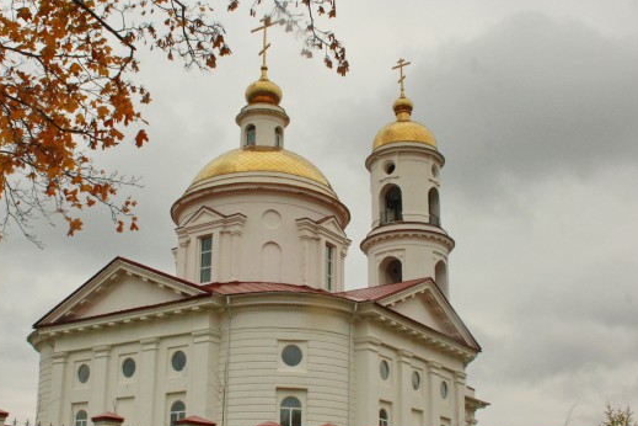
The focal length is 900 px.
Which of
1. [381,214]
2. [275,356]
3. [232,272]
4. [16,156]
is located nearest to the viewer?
[16,156]

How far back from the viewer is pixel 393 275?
38834mm

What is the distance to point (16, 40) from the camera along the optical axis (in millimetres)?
8875

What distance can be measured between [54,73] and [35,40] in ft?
1.38

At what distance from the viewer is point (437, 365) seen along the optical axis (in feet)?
106

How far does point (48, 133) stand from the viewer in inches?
343

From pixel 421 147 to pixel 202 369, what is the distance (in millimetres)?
16422

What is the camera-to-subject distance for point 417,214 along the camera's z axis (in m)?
38.0

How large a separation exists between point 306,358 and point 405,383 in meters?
4.53

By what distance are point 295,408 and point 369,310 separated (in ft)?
12.6

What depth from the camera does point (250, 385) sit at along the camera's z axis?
2623 centimetres

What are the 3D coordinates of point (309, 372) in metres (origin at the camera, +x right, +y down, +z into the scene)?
(-0.29, 4.72, 26.56)

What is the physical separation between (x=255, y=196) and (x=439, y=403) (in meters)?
9.90

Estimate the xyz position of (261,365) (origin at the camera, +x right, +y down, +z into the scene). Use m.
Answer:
(-1.71, 4.48, 26.36)

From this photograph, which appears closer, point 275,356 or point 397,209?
point 275,356

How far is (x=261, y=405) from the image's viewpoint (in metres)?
26.0

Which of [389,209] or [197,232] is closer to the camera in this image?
[197,232]

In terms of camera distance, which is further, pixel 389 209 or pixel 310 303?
pixel 389 209

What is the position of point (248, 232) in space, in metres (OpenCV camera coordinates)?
(-2.49, 0.68, 31.86)

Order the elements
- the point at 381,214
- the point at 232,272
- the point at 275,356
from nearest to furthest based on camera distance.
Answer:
the point at 275,356, the point at 232,272, the point at 381,214

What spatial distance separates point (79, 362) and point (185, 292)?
524 centimetres

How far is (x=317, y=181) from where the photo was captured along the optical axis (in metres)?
34.1

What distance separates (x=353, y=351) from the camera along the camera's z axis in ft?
91.9
